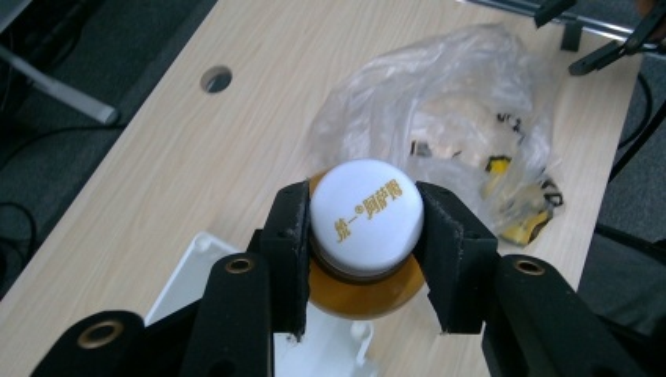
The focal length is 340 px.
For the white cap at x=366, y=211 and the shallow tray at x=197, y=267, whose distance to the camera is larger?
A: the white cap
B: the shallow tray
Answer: B: the shallow tray
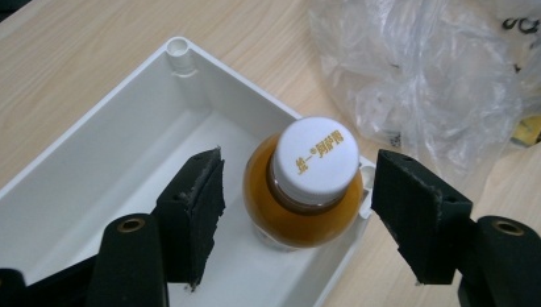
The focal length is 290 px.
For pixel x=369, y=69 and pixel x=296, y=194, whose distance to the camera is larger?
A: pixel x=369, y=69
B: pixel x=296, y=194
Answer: A: pixel x=369, y=69
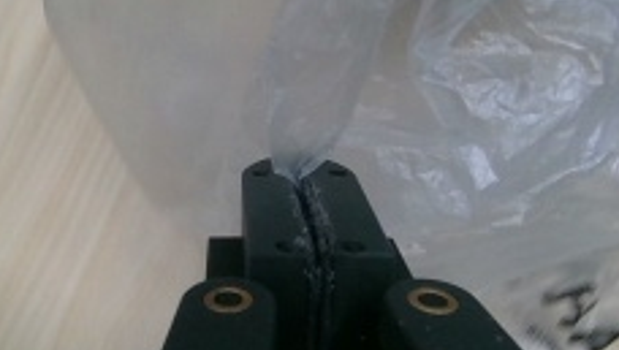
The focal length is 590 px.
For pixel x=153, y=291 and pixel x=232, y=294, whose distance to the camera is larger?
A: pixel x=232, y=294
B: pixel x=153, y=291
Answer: B: pixel x=153, y=291
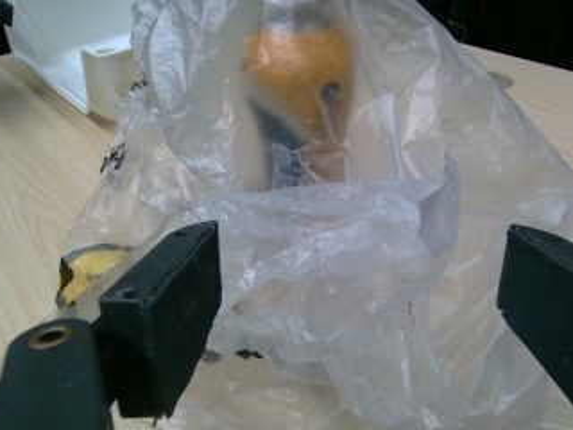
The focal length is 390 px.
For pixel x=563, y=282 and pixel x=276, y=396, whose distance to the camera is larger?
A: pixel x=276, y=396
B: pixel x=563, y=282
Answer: A: pixel x=276, y=396
